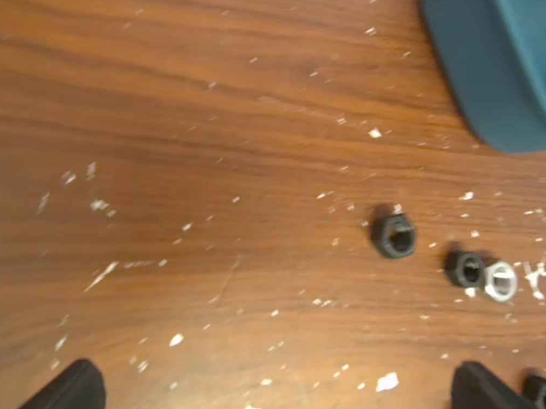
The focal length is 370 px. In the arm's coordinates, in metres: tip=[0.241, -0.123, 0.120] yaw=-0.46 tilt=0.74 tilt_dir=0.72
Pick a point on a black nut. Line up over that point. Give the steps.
Black nut: pixel (392, 229)
Going straight down, the gripper lands at: (207, 305)
Error right in the image ≈ 0.113 m
Error up in the image ≈ 0.038 m
Image right, in the arm's axes = (cos(yaw), sin(yaw)) = (cos(-0.46), sin(-0.46)) = (0.896, -0.444)
Image up, in the arm's axes = (-sin(yaw), cos(yaw)) = (0.444, 0.896)
Move = error right × image right + error up × image up = 0.113 × (0.896, -0.444) + 0.038 × (0.444, 0.896) = (0.118, -0.016) m
Target = tip + move = (0.241, -0.123) + (0.118, -0.016) = (0.359, -0.139) m
Distance to move = √(0.118² + (-0.016)²) = 0.119 m
Lined up to begin with (within 0.02 m)? 0.119 ≥ 0.02, so no
